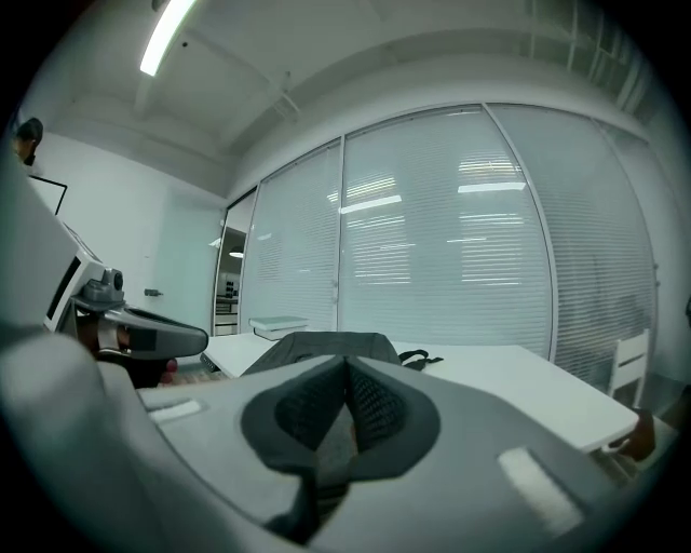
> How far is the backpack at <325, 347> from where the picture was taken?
Approximately 0.423 metres
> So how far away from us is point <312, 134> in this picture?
Approximately 1.332 metres
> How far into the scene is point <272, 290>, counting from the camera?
Approximately 1.229 metres
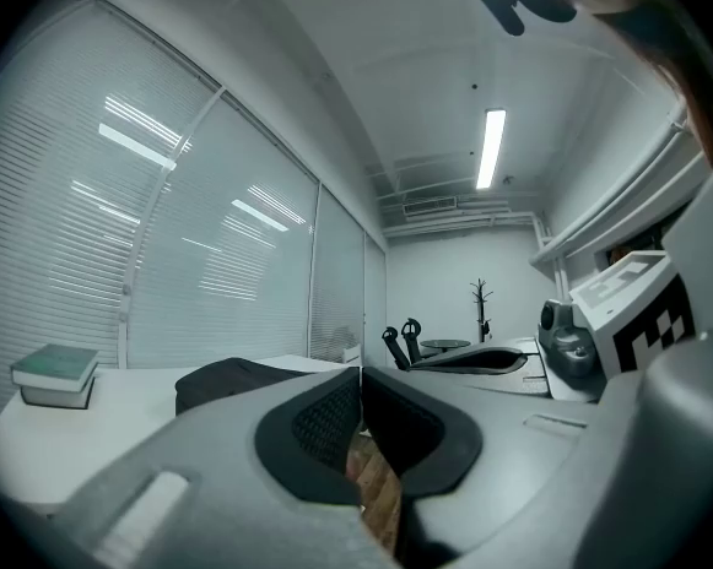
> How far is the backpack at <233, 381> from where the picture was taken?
Approximately 0.411 metres
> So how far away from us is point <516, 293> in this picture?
Approximately 2.602 metres
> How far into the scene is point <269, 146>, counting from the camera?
Approximately 1.062 metres
